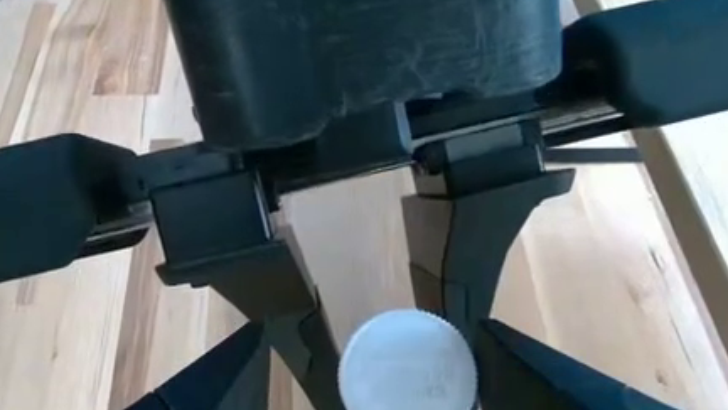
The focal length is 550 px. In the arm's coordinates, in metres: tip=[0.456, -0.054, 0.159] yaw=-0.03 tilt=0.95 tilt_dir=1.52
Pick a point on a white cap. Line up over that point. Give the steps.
White cap: pixel (405, 377)
Where the gripper would land: (380, 341)
Error right in the picture ≈ 0.004 m
Error up in the picture ≈ -0.009 m
Picture right, in the arm's axes = (cos(yaw), sin(yaw)) = (cos(-0.03), sin(-0.03)) = (1.000, -0.030)
Picture up, in the arm's axes = (-sin(yaw), cos(yaw)) = (0.030, 1.000)
Move = error right × picture right + error up × picture up = 0.004 × (1.000, -0.030) + (-0.009) × (0.030, 1.000) = (0.004, -0.009) m
Target = tip + move = (0.456, -0.054) + (0.004, -0.009) = (0.460, -0.063) m
Length of the move = √(0.004² + (-0.009)²) = 0.010 m
Lined up to begin with (within 0.02 m)? 0.010 < 0.02, so yes
